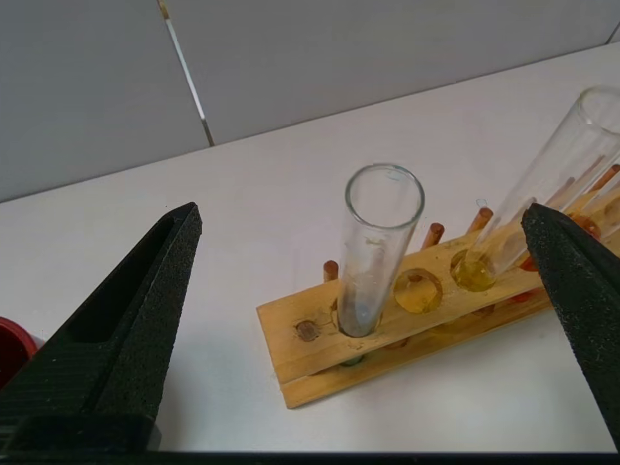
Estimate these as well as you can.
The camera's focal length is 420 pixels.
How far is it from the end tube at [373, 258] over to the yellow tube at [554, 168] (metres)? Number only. 0.063
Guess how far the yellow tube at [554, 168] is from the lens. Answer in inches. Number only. 4.9
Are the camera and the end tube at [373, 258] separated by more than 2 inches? yes
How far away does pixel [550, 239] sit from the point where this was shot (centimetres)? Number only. 10.6
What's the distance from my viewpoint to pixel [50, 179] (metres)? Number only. 0.335
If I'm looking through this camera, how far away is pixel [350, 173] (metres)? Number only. 0.341
